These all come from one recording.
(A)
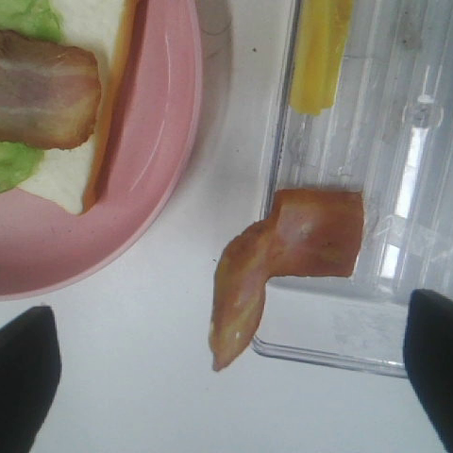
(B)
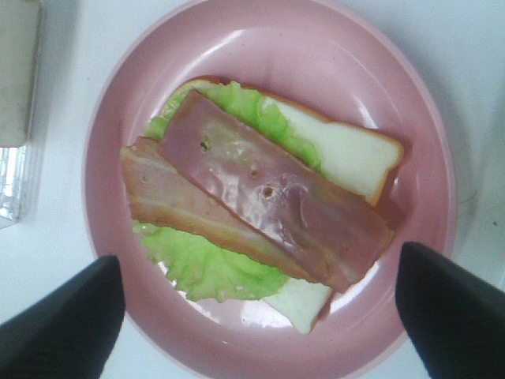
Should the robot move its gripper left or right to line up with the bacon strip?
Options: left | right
right
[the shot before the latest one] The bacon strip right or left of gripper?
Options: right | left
left
